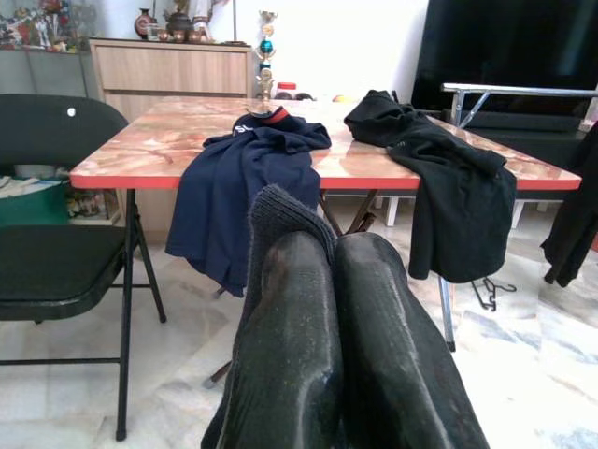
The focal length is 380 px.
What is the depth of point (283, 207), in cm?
9.6
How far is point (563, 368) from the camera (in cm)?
121.5
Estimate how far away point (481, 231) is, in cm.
62.6
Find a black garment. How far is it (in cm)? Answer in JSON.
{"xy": [465, 194], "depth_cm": 60.0}
